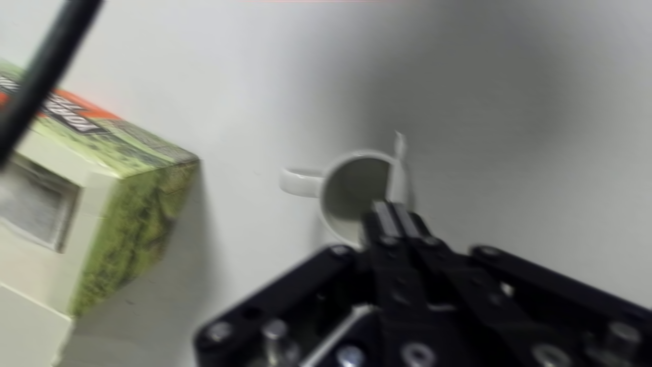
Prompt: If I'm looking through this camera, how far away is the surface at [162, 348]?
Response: Around 43.0 centimetres.

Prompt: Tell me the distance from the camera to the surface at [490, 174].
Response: Around 34.5 centimetres.

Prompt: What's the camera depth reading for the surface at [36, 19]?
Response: Around 36.0 centimetres.

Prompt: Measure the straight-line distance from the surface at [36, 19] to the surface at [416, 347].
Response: Around 45.4 centimetres.

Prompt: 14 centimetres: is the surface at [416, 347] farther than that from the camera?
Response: No.

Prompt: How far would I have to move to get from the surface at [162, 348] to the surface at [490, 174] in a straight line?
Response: Around 40.3 centimetres.

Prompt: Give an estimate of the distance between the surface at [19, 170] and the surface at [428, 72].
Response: Around 38.0 centimetres.

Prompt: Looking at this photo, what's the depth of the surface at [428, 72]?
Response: Around 33.1 centimetres.

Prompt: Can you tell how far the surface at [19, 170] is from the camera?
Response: Around 33.9 centimetres.

